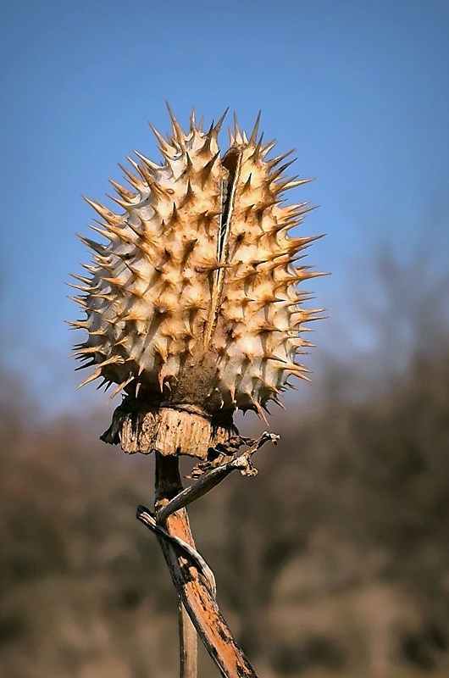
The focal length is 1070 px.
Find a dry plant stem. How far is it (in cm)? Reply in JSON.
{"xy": [214, 478], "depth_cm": 15.4}
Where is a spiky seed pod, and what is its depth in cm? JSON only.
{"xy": [199, 277], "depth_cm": 16.3}
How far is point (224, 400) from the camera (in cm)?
16.6
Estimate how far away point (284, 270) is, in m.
0.17
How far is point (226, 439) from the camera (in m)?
0.17
